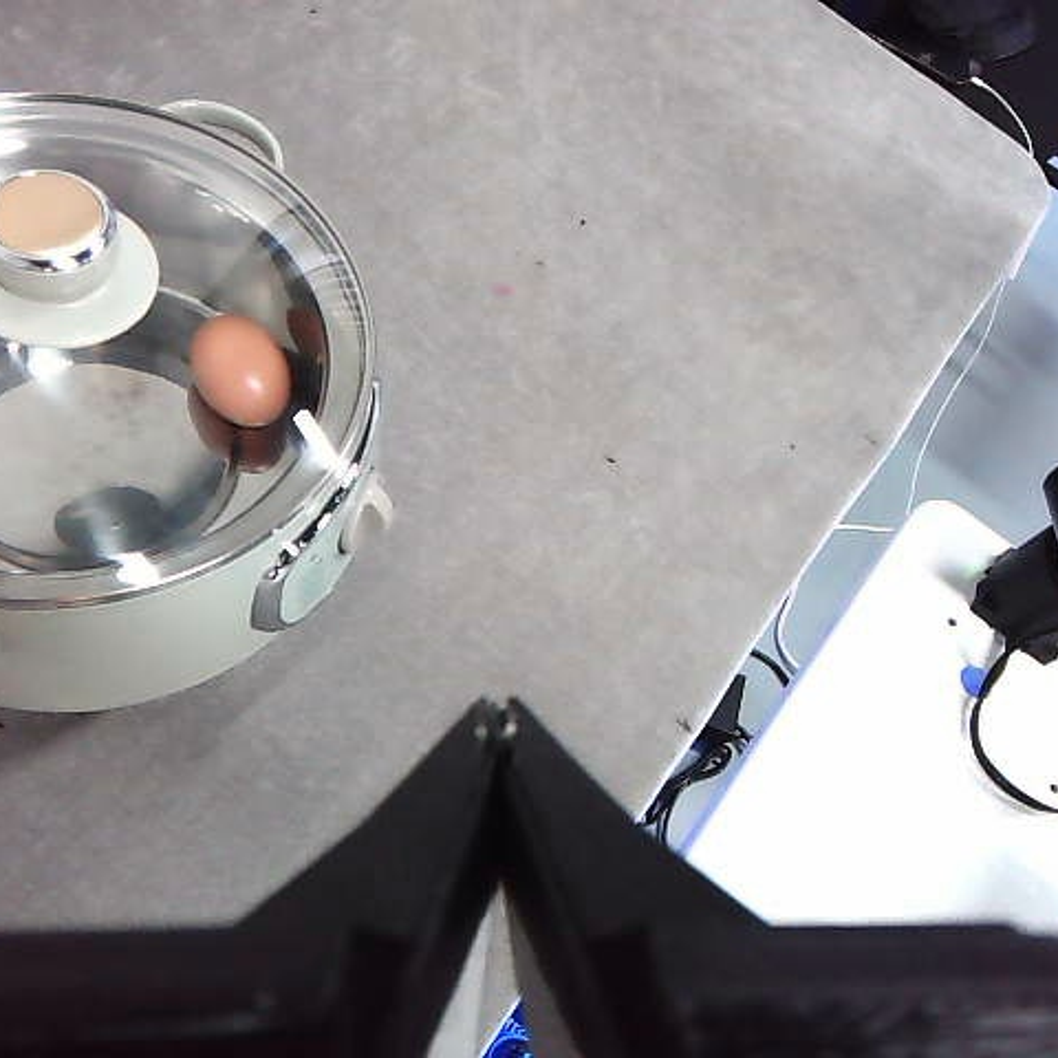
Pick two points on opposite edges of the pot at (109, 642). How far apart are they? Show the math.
True size ≈ 25.7 cm
Opposite edges: (83, 98), (83, 713)
Size in the image = 713 - 98 = 615 px
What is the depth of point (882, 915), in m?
0.504
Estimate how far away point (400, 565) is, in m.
0.527
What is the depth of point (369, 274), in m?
0.607
